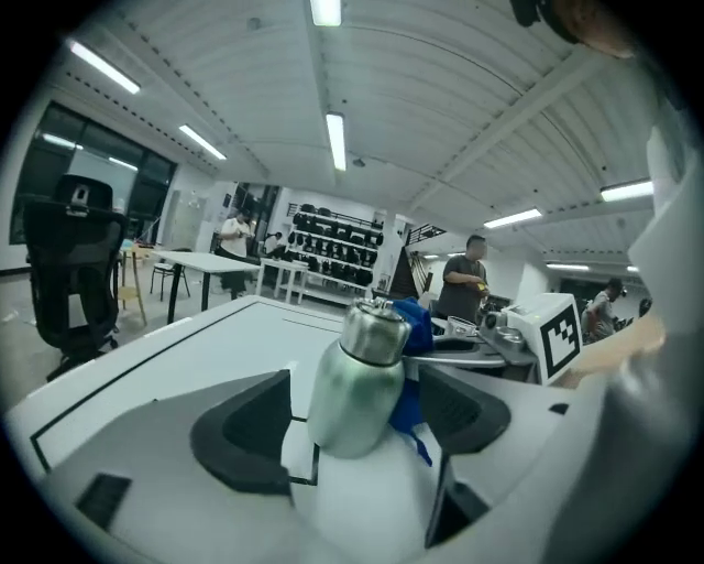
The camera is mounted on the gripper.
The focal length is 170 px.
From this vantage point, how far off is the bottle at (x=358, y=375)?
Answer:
It's roughly 4.0 inches from the lens.
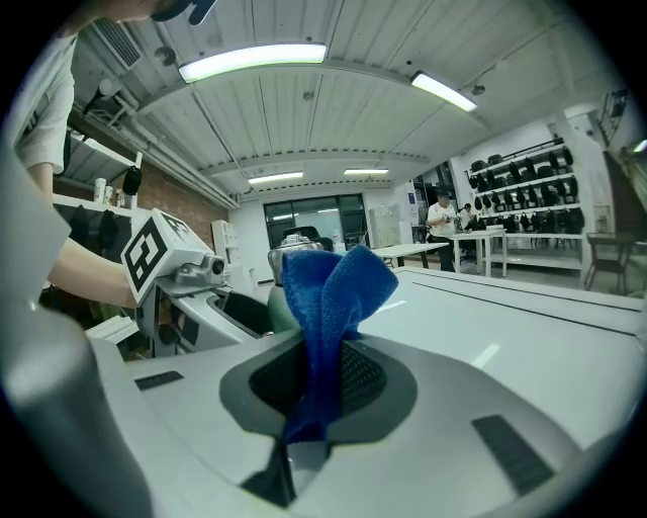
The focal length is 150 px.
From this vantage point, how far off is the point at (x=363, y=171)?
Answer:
It's roughly 130.1 inches from the lens.
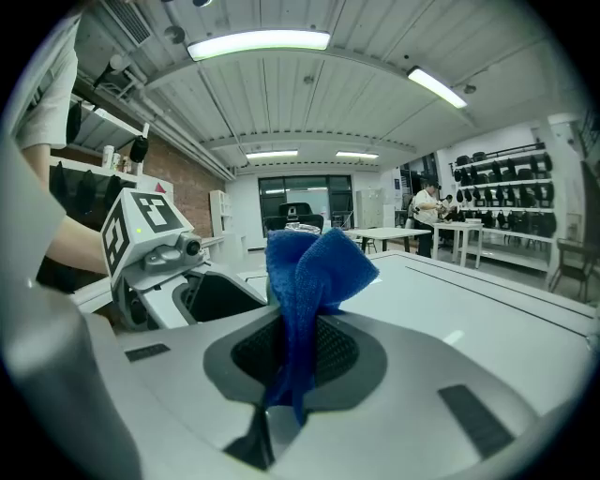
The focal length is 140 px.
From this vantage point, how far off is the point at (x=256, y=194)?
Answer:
It's roughly 172.1 inches from the lens.
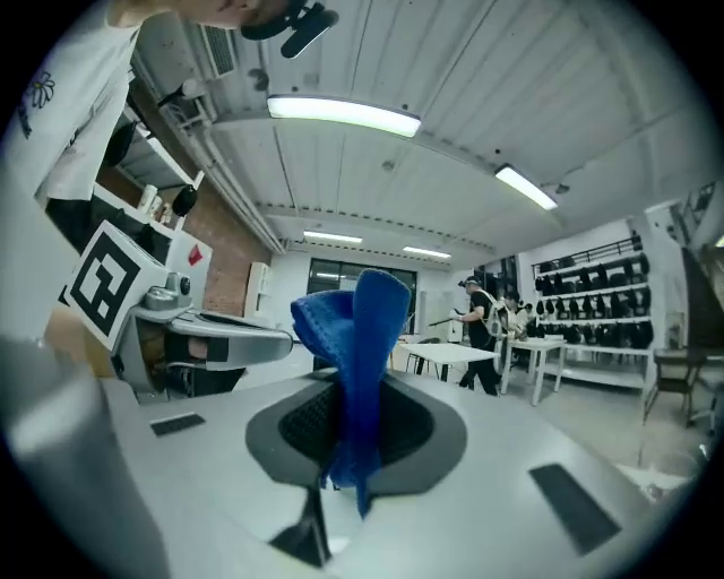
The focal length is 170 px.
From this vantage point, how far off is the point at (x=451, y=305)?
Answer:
It's roughly 185.2 inches from the lens.
